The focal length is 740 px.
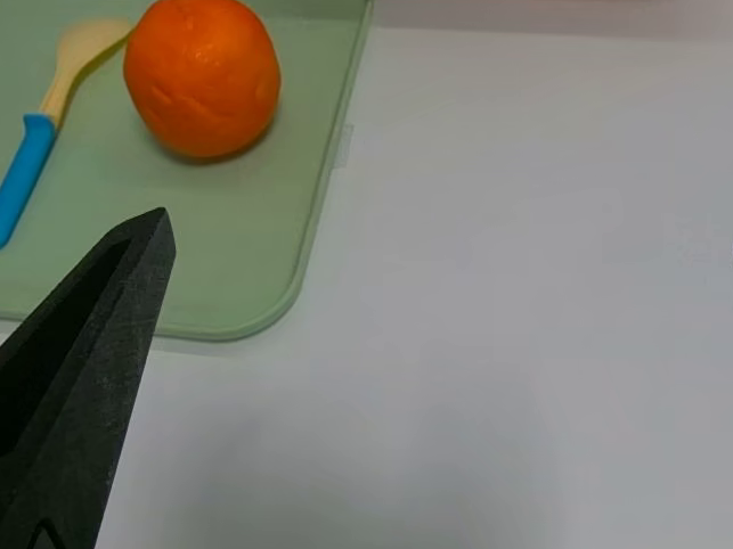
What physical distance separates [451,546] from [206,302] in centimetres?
14.9

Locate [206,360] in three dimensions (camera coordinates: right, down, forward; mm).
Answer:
(-68, 36, 317)

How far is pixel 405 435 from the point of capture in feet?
0.953

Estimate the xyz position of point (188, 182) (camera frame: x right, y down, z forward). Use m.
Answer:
(-0.089, -0.046, 0.374)

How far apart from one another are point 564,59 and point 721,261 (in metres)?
0.150

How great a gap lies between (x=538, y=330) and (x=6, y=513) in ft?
0.873

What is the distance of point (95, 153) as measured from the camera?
39.1 centimetres

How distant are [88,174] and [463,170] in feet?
0.628

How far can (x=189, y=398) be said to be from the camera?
1.011 ft

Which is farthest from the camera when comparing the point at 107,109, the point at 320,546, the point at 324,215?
the point at 107,109

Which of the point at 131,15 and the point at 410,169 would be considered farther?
the point at 131,15

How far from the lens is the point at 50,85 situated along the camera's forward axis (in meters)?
0.409

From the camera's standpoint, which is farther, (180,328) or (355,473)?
(180,328)

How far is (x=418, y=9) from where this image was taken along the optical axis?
0.445 meters

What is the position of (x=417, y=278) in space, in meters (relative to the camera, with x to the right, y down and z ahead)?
(0.023, 0.002, 0.333)

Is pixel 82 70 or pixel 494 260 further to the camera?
pixel 82 70

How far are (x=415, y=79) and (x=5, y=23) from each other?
26.3 centimetres

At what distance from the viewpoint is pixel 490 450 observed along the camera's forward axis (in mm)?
285

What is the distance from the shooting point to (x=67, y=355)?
0.291 feet

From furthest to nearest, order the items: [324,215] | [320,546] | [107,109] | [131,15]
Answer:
[131,15]
[107,109]
[324,215]
[320,546]

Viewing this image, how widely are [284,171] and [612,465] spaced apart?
0.206 meters

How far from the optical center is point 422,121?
389mm

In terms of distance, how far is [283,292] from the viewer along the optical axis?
33.3cm
